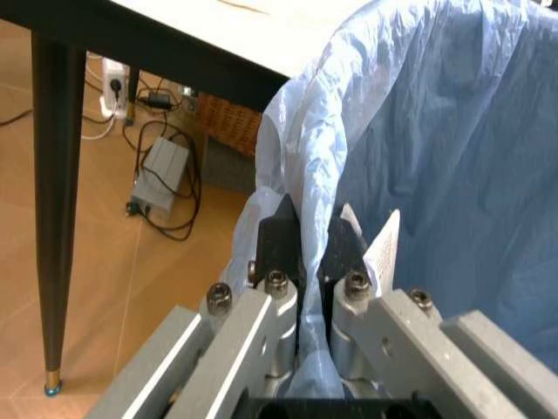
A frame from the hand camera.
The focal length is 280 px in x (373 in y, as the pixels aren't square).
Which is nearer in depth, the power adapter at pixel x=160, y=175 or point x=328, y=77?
Point x=328, y=77
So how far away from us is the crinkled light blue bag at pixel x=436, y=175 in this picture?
21.9 centimetres
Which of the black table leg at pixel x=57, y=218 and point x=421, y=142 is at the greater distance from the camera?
The black table leg at pixel x=57, y=218
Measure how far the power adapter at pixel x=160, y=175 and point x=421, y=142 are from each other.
96.7 centimetres
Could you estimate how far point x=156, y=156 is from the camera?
105.3 centimetres
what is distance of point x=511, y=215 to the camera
20.3 centimetres
